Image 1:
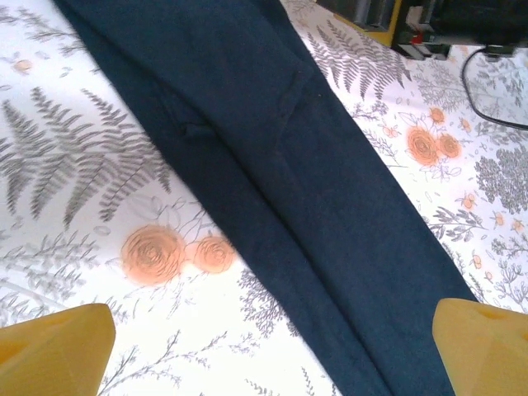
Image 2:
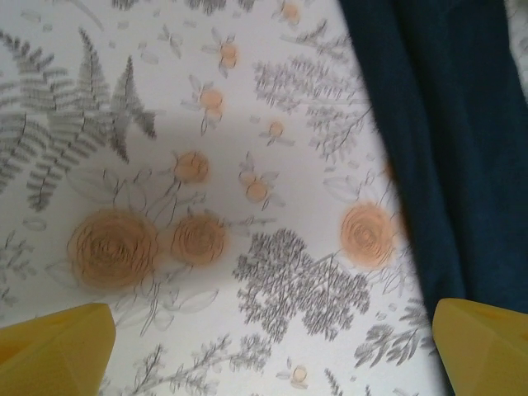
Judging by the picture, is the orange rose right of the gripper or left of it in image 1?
left
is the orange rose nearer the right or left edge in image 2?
left
